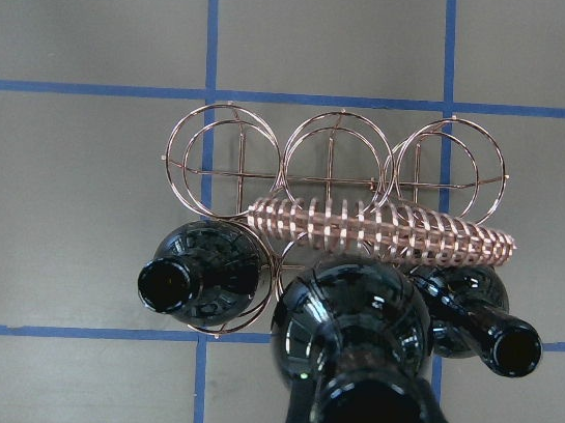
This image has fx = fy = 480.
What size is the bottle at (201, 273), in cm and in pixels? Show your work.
Physical size: about 7.3 cm
Edges: (182, 322), (222, 221)
Size in the image = sqrt((222 - 182)^2 + (322 - 221)^2) = 109 px
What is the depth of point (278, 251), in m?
0.473
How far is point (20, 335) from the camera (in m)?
0.467
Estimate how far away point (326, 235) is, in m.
0.156
